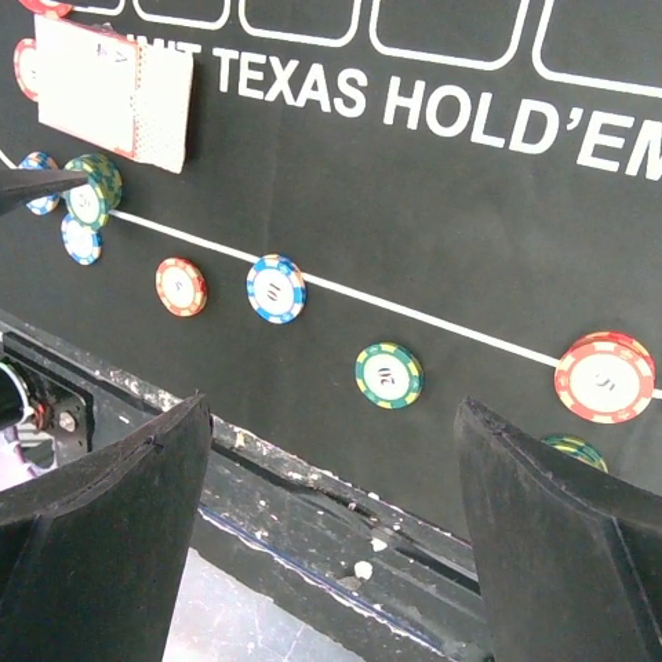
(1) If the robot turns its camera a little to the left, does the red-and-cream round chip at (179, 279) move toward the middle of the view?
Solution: yes
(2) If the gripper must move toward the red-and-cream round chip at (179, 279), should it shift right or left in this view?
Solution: left
